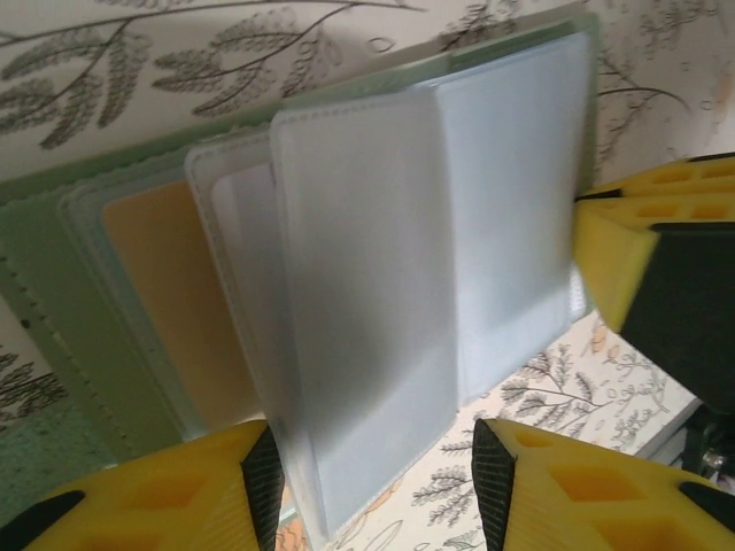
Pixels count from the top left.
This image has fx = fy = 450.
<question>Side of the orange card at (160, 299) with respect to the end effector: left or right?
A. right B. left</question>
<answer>B. left</answer>
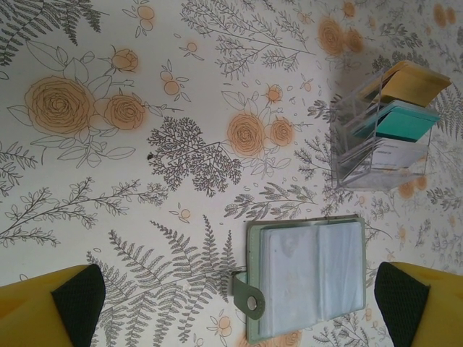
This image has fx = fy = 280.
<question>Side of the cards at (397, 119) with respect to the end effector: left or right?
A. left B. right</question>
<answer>B. right</answer>
